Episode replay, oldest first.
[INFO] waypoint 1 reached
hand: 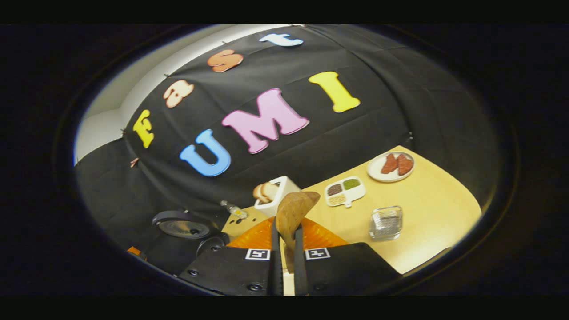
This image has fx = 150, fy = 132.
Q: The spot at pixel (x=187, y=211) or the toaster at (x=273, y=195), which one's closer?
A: toaster at (x=273, y=195)
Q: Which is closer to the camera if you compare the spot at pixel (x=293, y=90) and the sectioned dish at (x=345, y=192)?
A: sectioned dish at (x=345, y=192)
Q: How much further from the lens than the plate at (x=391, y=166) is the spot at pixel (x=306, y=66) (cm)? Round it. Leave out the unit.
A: 10
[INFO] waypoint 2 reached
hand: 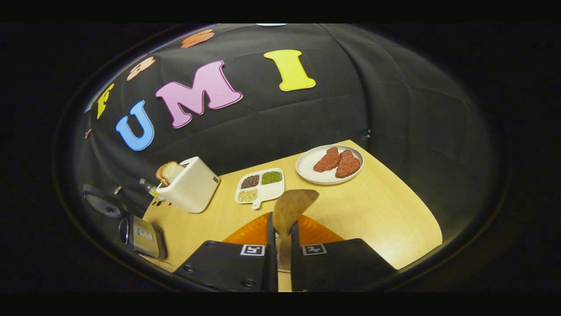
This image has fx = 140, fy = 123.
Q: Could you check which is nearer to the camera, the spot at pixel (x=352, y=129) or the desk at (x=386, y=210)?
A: desk at (x=386, y=210)
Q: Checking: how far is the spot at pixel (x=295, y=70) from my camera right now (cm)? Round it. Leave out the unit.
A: 47
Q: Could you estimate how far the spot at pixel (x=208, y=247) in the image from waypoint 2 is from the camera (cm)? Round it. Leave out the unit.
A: 6
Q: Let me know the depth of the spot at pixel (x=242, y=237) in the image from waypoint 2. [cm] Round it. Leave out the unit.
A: 9
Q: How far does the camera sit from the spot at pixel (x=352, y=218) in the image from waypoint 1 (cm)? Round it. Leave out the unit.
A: 41
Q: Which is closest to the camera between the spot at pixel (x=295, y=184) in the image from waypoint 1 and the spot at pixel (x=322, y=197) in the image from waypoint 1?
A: spot at pixel (x=322, y=197) in the image from waypoint 1
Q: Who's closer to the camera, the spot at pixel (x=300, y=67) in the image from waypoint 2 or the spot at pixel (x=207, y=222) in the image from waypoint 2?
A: spot at pixel (x=207, y=222) in the image from waypoint 2
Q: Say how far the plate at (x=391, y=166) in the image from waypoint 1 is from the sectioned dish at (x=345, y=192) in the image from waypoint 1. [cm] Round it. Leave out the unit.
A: 23
